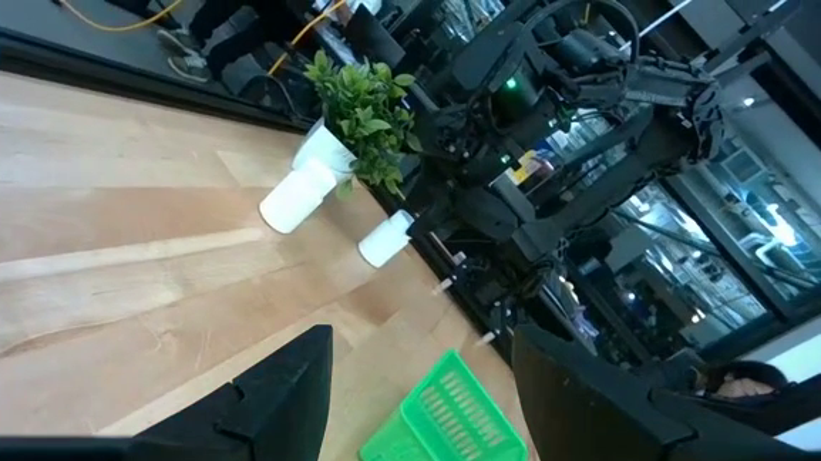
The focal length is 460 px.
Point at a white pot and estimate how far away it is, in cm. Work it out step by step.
Pixel: (386, 241)
Endpoints: (366, 258), (412, 218)
Size in pixels = √((412 - 366)² + (258 - 218)²) = 61 px
Real size ≈ 7.6 cm
Distance = focal length · real size / size in pixels = 460 · 7.6 / 61 = 57.3 cm
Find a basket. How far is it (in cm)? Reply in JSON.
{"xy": [446, 436], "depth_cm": 40.8}
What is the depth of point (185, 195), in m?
0.374
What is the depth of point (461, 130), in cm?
46.7
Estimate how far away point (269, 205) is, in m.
0.446
